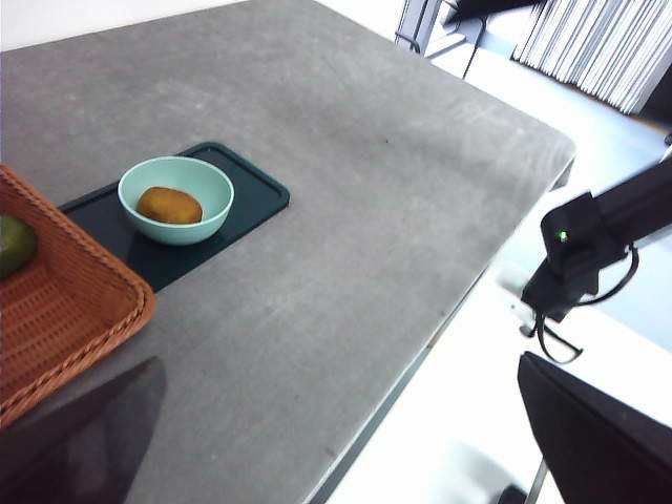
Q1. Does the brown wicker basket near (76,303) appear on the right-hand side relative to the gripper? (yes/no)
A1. No

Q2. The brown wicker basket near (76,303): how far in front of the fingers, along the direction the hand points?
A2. 31.2 cm

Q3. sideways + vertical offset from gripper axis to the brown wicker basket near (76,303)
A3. Left by 26.0 cm, down by 13.8 cm

